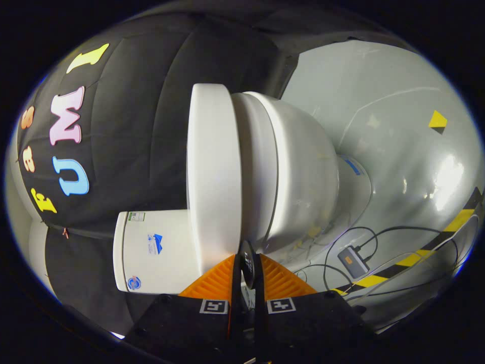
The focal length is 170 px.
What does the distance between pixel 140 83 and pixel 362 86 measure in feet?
2.777

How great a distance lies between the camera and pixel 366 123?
0.318 meters

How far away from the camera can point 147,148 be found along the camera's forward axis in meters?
0.731

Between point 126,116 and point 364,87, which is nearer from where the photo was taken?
point 364,87

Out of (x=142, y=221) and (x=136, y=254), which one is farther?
(x=142, y=221)

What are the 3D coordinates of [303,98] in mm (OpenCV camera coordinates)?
(234, -380, 541)

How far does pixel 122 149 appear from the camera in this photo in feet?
2.220

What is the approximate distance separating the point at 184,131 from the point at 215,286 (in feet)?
2.648

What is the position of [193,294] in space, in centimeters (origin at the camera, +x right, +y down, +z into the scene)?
(-3.2, 7.8, 7.5)

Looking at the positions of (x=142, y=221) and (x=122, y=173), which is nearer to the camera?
(x=142, y=221)

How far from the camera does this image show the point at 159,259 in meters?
0.381

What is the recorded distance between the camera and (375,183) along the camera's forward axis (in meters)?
0.309

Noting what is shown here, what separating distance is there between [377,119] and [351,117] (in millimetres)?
86

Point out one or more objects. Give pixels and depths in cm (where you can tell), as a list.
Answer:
- black cloth wall [132,126]: 62.7 cm
- bowl [307,177]
- glossy grey floor [401,151]
- seat [257,172]
- small grey box [352,260]: 32.2 cm
- tank [153,252]: 39.4 cm

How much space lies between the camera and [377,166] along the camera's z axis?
30.2 centimetres

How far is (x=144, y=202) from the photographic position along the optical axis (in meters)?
0.944

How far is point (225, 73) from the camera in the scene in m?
0.612

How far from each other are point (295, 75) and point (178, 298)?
2.739 feet
